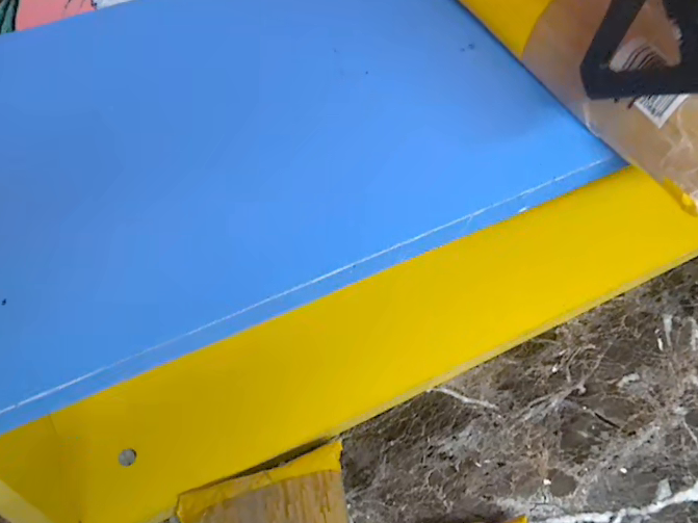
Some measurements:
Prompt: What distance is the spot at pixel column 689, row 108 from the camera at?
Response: 0.298 meters from the camera.

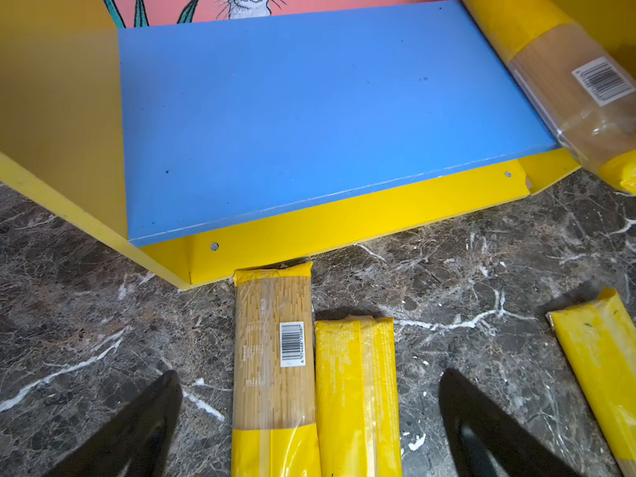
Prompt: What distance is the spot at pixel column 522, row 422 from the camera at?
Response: 0.294 meters from the camera.

